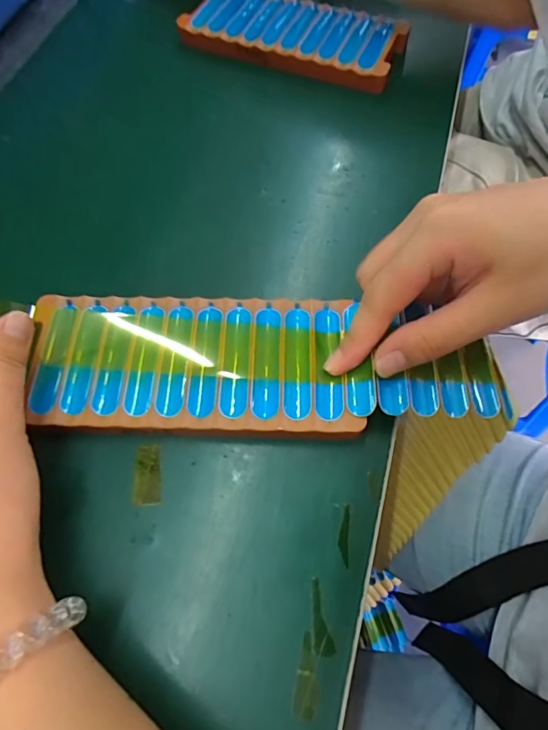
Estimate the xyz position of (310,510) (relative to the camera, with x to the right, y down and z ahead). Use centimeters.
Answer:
(1.7, 6.8, 21.0)

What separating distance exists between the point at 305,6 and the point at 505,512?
0.46 m

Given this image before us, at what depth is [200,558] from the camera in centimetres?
20.3

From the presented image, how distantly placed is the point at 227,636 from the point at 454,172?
472 mm

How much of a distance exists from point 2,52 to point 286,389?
38.5 centimetres

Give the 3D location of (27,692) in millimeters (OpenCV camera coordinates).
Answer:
(-75, 100, 137)

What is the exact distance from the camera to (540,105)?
46.5 centimetres

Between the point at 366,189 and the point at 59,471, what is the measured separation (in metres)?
0.25

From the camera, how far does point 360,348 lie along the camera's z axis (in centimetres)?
21.4

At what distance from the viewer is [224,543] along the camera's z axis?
0.669ft

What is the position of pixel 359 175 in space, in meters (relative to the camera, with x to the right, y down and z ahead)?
(0.058, -0.129, 0.304)

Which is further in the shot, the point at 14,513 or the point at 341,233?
the point at 341,233

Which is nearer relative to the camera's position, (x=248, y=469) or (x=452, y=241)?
(x=452, y=241)

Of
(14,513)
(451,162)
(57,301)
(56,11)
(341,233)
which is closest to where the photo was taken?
(14,513)

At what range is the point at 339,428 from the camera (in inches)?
8.40

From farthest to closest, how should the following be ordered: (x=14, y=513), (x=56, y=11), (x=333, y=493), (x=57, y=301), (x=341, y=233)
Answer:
(x=56, y=11), (x=341, y=233), (x=57, y=301), (x=333, y=493), (x=14, y=513)

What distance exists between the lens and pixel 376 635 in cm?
67.7

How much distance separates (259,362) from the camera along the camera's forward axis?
0.23 m

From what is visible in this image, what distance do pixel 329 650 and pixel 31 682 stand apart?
0.367 ft

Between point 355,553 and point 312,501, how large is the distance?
30 millimetres

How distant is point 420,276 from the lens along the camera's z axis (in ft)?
0.64

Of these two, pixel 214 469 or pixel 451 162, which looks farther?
pixel 451 162

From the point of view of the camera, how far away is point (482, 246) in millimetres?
184
